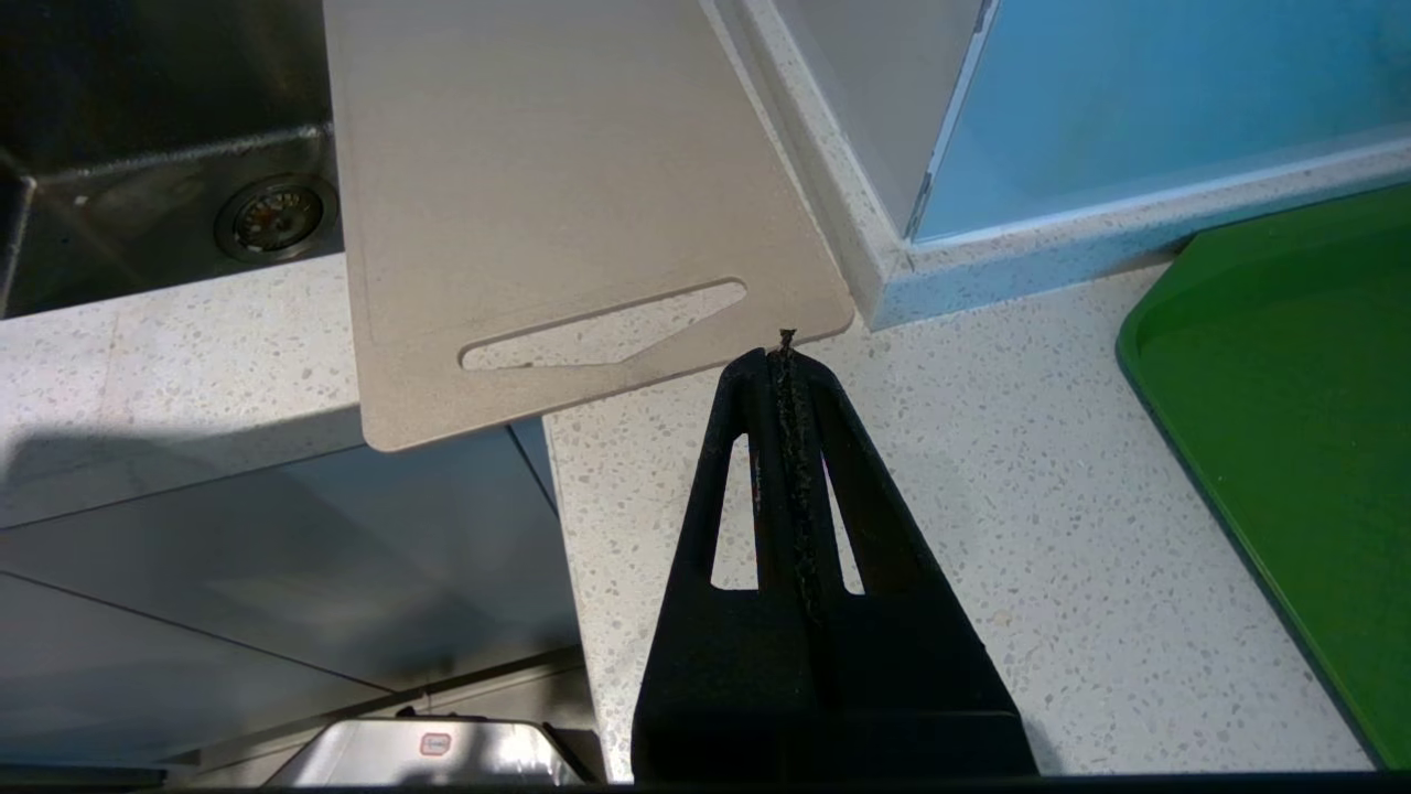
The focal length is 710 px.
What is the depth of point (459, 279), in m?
0.38
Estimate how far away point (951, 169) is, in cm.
29.1
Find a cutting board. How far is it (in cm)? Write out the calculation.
Pixel: (566, 185)
Endpoints: (344, 226), (791, 182)
Size in the image = sqrt((791 - 344)**2 + (226 - 182)**2) = 449 px
Physical size ~ 25.2 cm
Depth = focal length * physical size / size in the image = 710 * 25.2 / 449 = 39.8 cm
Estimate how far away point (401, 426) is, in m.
0.34
